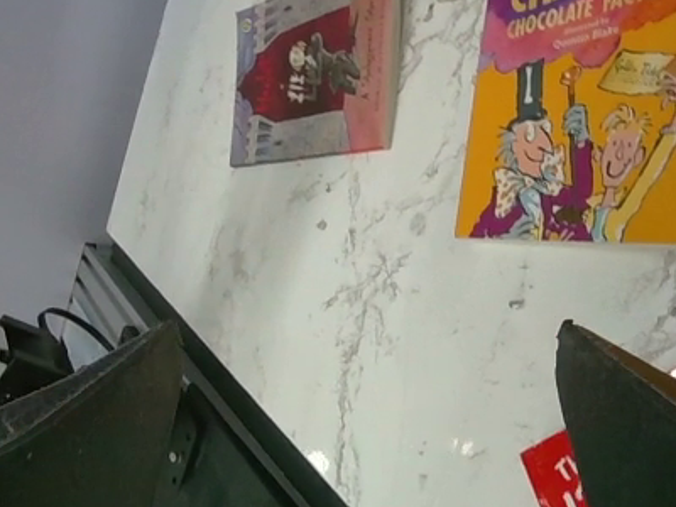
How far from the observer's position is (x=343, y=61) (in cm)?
43.8

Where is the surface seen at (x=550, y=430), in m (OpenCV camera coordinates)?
(0.094, 0.078, 0.287)

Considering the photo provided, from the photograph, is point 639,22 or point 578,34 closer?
point 639,22

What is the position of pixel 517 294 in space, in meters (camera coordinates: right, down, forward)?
(0.086, 0.020, 0.311)

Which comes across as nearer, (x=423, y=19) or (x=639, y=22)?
(x=639, y=22)

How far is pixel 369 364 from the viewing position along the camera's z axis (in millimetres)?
390

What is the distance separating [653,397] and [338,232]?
0.34 metres

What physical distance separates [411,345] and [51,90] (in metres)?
0.59

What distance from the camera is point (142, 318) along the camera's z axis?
66.3cm

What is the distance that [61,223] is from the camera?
2.703 feet

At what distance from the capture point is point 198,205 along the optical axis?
0.61m

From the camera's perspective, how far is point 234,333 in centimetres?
52.4

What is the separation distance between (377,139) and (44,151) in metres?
0.53

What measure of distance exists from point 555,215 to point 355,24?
21.6cm

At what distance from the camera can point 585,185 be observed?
26.7 cm

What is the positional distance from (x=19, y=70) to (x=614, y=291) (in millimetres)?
692

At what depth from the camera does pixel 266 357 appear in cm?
48.0

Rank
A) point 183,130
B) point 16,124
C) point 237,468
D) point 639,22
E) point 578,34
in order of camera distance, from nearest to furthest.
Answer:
point 639,22
point 578,34
point 237,468
point 183,130
point 16,124

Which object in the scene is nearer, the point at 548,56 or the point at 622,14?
the point at 622,14

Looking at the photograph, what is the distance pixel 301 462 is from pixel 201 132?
32.9 cm

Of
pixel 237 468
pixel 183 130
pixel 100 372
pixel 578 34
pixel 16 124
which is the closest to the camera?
pixel 100 372

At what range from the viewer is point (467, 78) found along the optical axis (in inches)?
14.11

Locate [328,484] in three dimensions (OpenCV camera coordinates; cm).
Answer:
(-0.5, 14.0, 40.3)
